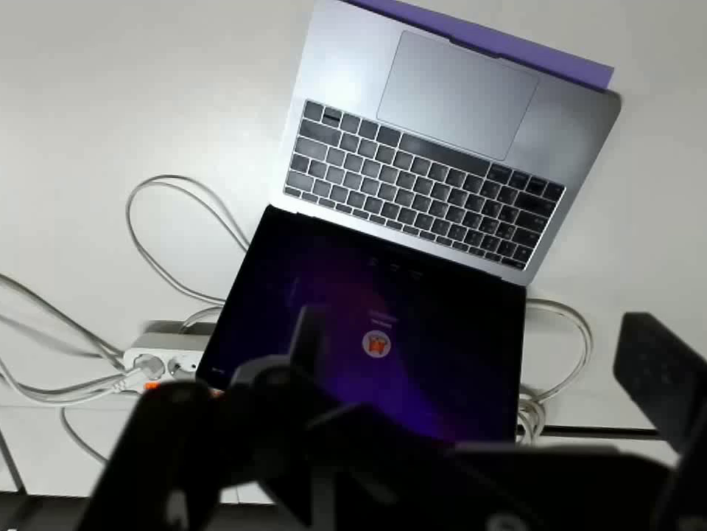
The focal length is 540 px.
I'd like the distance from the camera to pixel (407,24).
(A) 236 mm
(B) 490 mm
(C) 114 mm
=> (B)
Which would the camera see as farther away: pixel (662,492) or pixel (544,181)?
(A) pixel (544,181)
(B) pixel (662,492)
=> (A)
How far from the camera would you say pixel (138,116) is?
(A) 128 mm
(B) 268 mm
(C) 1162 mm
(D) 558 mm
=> (D)
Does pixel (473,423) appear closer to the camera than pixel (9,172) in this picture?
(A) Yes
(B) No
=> (A)
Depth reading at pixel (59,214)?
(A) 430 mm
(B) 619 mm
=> (B)
